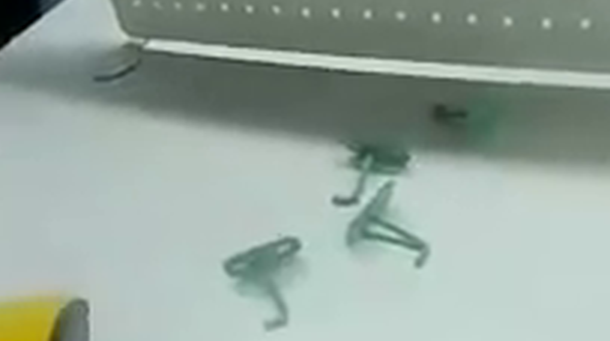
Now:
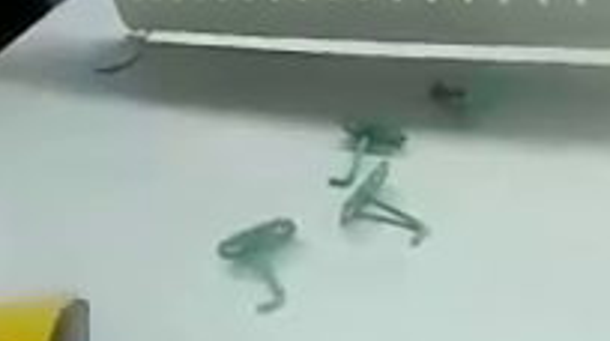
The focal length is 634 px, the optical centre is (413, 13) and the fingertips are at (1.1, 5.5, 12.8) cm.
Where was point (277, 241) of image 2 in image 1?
[281, 258]
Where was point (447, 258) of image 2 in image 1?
[449, 279]
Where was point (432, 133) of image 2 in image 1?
[435, 153]
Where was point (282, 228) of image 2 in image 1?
[287, 246]
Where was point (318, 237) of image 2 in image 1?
[322, 255]
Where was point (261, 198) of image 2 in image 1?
[266, 216]
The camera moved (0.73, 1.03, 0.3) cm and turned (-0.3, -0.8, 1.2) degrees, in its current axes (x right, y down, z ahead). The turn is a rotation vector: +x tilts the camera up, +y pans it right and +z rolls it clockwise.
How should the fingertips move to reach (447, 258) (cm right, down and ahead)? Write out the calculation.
Same point in image 1: (449, 279)
Lens distortion: too large to triangulate
Estimated depth ≈ 29.8 cm
Right of the camera ≈ 1.7 cm
Down from the camera ≈ 12.2 cm
From the fingertips = (right, down, depth) - fingertips = (1.7, 12.2, 29.8) - (1.1, 5.5, 12.8) = (0.6, 6.7, 17.0) cm
Would closing now pinch that exact spot? no
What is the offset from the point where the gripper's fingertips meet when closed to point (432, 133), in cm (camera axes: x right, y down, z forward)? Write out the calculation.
Same point in image 1: (435, 153)
Lens distortion: too large to triangulate
Estimated depth ≈ 38.5 cm
Right of the camera = (x - centre x) * depth / focal length = (432 - 413) * 38.5 / 634 = 1.2 cm
Down from the camera = (y - centre y) * depth / focal length = (133 - 13) * 38.5 / 634 = 7.3 cm
From the fingertips = (right, down, depth) - fingertips = (1.2, 7.3, 38.5) - (1.1, 5.5, 12.8) = (0.1, 1.8, 25.7) cm
Would closing now pinch that exact spot? no
